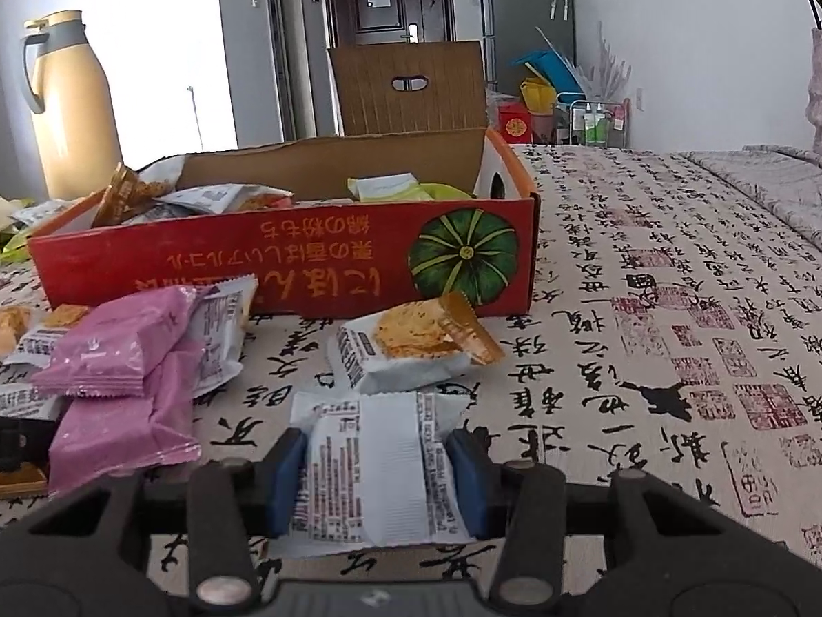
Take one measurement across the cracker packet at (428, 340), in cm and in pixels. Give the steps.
True size ≈ 7.5 cm
Endpoints: (332, 369), (481, 325)
Apparent size = √((481 - 332)² + (369 - 325)²) = 155 px
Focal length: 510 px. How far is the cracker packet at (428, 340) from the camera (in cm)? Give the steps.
Distance = focal length · true size / apparent size = 510 · 7.5 / 155 = 24.7 cm
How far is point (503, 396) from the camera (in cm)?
22.6
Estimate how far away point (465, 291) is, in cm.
27.8
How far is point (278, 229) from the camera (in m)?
0.267
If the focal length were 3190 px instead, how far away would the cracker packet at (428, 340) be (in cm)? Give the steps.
Distance = focal length · true size / apparent size = 3190 · 7.5 / 155 = 154.4 cm
